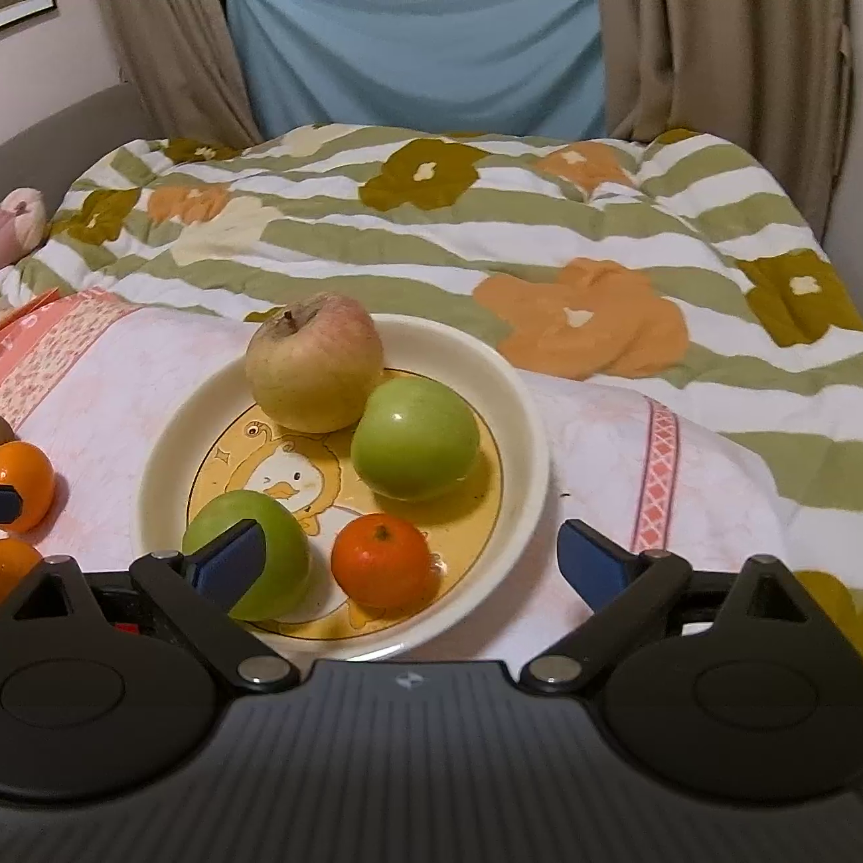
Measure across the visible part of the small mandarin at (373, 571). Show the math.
Real size ≈ 3.7 cm
Opposite edges: (341, 588), (427, 545)
Size in pixels = √((427 - 341)² + (588 - 545)²) = 96 px
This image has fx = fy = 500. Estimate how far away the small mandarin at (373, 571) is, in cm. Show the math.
Depth = focal length × real size / size in pixels = 500 × 3.7 / 96 = 19.3 cm
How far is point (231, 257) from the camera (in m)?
0.83
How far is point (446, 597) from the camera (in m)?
0.18
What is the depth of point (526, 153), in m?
0.98
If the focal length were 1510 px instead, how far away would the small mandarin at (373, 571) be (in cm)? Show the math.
Depth = focal length × real size / size in pixels = 1510 × 3.7 / 96 = 58.2 cm
